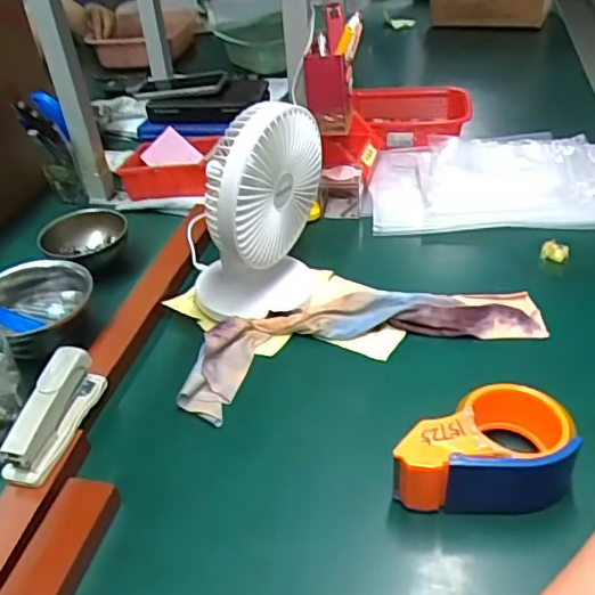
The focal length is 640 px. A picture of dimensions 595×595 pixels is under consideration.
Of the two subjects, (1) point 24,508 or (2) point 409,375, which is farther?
(2) point 409,375

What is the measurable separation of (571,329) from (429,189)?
0.275 meters

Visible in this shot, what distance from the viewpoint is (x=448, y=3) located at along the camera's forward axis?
1.545 meters

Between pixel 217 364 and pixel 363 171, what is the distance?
14.88 inches

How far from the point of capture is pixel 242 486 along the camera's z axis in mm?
543

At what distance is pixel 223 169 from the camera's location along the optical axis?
58.8cm

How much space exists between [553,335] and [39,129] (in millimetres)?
732

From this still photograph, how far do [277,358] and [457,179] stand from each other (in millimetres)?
368

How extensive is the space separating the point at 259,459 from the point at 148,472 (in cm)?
9.7

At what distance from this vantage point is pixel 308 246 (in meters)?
0.807

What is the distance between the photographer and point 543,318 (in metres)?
0.667

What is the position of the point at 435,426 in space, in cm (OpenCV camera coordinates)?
(10.8, 10.1, 49.7)

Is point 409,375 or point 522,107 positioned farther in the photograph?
point 522,107

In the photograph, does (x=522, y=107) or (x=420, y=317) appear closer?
(x=420, y=317)

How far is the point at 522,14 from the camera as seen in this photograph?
1.469 metres

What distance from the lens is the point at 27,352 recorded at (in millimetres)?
655

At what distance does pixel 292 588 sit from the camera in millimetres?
462

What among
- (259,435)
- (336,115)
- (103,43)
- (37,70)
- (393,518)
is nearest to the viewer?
(393,518)

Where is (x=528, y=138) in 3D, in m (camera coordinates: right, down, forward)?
(0.334, -0.230, 0.921)

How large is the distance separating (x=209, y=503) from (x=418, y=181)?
56.4 centimetres

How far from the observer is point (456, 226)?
0.807 m

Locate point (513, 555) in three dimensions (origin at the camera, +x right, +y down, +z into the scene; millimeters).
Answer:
(160, 191, 471)

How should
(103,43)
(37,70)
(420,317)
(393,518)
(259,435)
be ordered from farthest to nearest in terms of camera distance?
(103,43) → (37,70) → (420,317) → (259,435) → (393,518)
